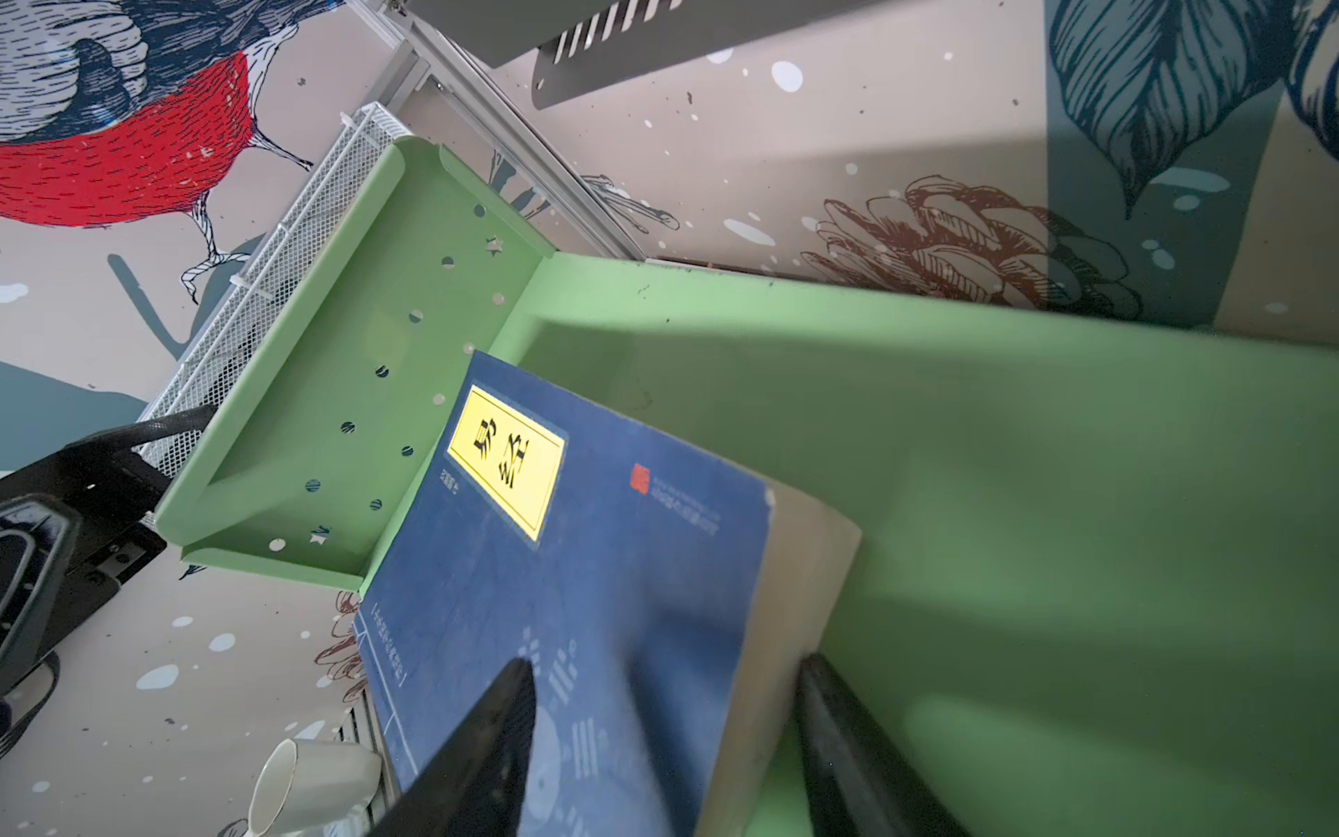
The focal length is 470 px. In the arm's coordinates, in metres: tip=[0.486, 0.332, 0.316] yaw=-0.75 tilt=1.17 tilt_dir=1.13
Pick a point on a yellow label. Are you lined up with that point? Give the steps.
Yellow label: pixel (509, 451)
Going straight down, the gripper lands at: (662, 679)
Offset right in the picture ~ -0.062 m
Offset up in the picture ~ 0.069 m
Picture right, in the arm's axes = (cos(yaw), sin(yaw)) = (cos(-0.75), sin(-0.75)) = (0.732, -0.682)
Picture up, in the arm's axes = (-sin(yaw), cos(yaw)) = (0.682, 0.732)
Move = offset right * picture right + offset up * picture up = -0.062 * (0.732, -0.682) + 0.069 * (0.682, 0.732) = (0.002, 0.093) m
Goal = tip + move = (0.486, 0.332) + (0.002, 0.093) = (0.488, 0.425) m
Length of the move = sqrt(0.002**2 + 0.093**2) = 0.093 m
Lined up (within 0.02 m)? 0.093 >= 0.02, so no
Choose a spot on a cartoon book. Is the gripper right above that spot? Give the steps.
Cartoon book: pixel (593, 550)
Going straight down, the gripper lands at: (662, 679)
Offset right in the picture ~ -0.019 m
Offset up in the picture ~ 0.028 m
Picture right, in the arm's axes = (cos(yaw), sin(yaw)) = (cos(-0.75), sin(-0.75)) = (0.732, -0.682)
Picture up, in the arm's axes = (-sin(yaw), cos(yaw)) = (0.682, 0.732)
Move = offset right * picture right + offset up * picture up = -0.019 * (0.732, -0.682) + 0.028 * (0.682, 0.732) = (0.005, 0.033) m
Goal = tip + move = (0.486, 0.332) + (0.005, 0.033) = (0.491, 0.365) m
Length of the move = sqrt(0.005**2 + 0.033**2) = 0.033 m
Lined up (within 0.02 m)? 0.033 >= 0.02, so no
